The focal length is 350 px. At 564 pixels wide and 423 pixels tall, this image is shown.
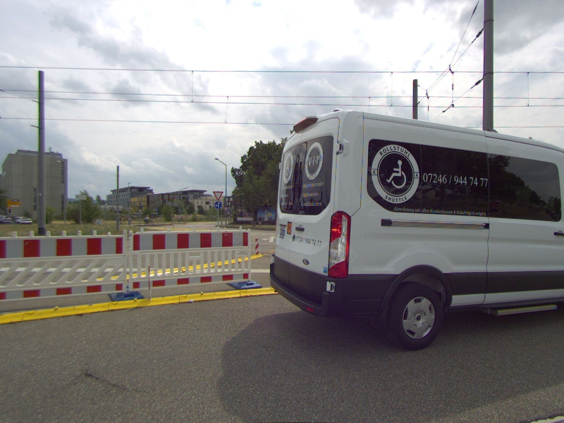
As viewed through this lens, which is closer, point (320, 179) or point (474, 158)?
point (320, 179)

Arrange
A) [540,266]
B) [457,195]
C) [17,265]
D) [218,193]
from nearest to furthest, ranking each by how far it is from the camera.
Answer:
[457,195], [540,266], [17,265], [218,193]

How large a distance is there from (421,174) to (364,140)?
764mm

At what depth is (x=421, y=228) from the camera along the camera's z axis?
143 inches

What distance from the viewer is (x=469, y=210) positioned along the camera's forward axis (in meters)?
3.87

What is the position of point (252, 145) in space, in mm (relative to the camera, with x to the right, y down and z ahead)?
(-5559, -12403, 67782)

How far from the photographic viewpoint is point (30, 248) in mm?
5316

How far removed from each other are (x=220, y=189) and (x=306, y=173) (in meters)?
25.1

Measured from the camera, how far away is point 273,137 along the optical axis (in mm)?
4323

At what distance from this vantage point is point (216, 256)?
30.8 feet

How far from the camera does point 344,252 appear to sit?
131 inches

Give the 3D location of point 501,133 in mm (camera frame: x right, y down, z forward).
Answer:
(2715, -932, 4178)

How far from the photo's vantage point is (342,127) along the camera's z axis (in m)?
3.33

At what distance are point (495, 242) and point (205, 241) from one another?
15.2 feet

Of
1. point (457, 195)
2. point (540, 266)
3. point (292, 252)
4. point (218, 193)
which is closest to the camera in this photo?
point (292, 252)

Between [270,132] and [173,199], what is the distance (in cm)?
6488

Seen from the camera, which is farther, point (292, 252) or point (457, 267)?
point (457, 267)

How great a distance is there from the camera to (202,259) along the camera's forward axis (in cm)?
892

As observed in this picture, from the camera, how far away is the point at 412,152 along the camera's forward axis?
140 inches

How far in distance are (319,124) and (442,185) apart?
4.88 feet

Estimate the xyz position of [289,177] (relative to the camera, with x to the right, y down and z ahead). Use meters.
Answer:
(0.08, -0.36, 3.80)

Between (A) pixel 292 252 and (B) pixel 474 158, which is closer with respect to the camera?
(A) pixel 292 252

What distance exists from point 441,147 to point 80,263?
320 inches
